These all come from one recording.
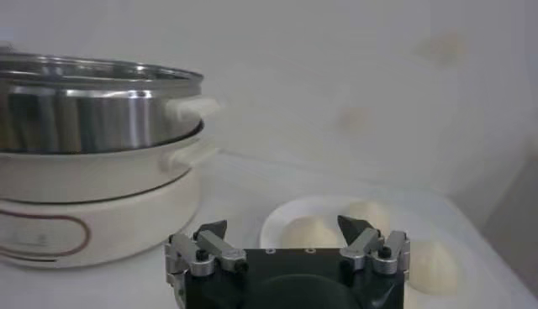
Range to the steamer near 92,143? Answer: 10.9 inches.
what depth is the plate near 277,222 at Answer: 17.8 inches.
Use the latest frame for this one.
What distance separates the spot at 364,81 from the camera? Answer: 24.1 inches.
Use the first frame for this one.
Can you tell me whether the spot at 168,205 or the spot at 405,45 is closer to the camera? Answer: The spot at 168,205.
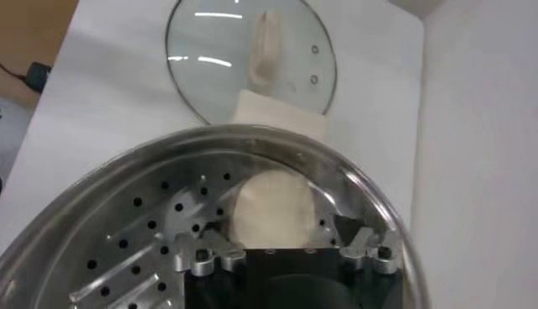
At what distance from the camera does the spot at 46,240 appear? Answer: 6.6 inches.
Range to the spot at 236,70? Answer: 17.0 inches.
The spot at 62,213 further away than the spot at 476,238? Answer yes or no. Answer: No.
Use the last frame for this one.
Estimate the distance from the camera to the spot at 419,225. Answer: 19.7 inches.
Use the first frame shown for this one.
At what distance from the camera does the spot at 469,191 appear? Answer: 24.7 inches.
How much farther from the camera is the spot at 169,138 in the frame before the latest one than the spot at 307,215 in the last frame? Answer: 3.5 inches.
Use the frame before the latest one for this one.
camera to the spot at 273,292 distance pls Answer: 5.1 inches.
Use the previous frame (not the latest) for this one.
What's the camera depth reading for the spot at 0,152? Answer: 10.1 inches.
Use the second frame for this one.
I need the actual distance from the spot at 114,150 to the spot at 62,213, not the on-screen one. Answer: 8.4 inches.
